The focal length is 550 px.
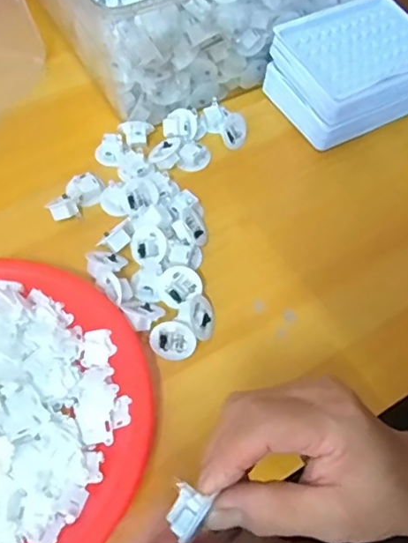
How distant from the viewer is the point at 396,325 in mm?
441

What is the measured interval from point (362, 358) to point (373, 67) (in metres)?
0.254

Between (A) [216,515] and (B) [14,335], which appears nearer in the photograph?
(A) [216,515]

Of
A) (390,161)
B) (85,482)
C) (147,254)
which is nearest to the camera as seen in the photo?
(85,482)

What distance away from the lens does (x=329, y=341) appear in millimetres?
419

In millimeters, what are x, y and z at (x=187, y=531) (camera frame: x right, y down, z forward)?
(-7, 115, 250)

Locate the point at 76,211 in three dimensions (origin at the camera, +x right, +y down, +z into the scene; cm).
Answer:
(-10.6, -5.1, 45.8)

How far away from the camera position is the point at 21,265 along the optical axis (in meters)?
0.417

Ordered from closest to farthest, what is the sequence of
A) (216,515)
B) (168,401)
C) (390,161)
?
(216,515), (168,401), (390,161)

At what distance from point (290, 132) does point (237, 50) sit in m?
0.092

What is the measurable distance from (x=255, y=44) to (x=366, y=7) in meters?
0.113

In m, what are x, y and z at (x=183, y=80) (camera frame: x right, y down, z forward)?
(-0.019, -0.173, 0.493)

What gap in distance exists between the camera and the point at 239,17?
0.465m

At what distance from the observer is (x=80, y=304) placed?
0.408 meters

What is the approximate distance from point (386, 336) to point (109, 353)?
0.214m

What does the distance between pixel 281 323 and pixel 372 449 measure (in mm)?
168

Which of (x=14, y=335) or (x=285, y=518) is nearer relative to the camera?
(x=285, y=518)

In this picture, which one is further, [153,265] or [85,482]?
[153,265]

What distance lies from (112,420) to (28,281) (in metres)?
0.123

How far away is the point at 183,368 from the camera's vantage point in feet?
1.329

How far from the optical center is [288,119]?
526 millimetres

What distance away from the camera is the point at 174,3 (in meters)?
0.455

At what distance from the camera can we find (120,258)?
0.438 metres
